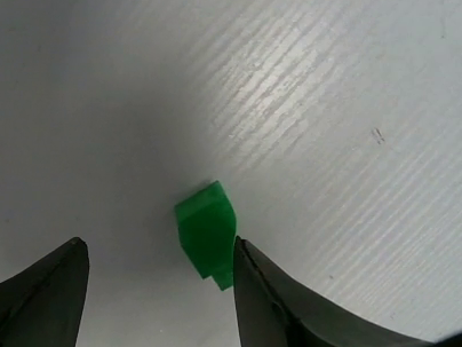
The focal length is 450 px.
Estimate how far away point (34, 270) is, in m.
0.110
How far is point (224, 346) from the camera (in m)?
0.187
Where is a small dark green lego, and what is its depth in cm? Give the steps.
Position in the image: (207, 231)
Edges: (186, 252), (236, 227)
Size in pixels = sqrt((236 - 186)**2 + (252 - 227)**2) = 56 px
True size ~ 1.9 cm
Depth = focal length * true size / size in pixels = 450 * 1.9 / 56 = 15.3 cm
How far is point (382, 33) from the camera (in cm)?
14.9
